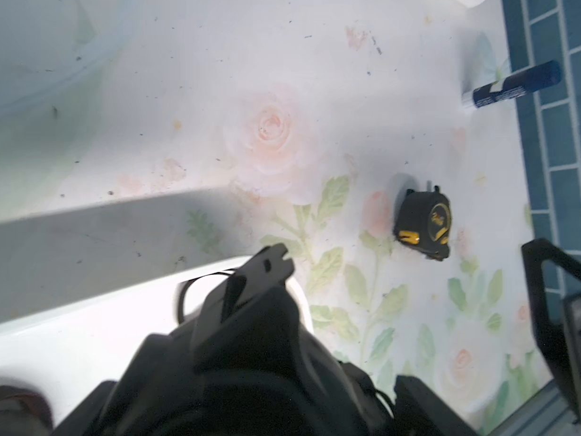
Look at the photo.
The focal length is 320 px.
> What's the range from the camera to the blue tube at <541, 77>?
34.7 centimeters
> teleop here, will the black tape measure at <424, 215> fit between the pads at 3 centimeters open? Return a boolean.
false
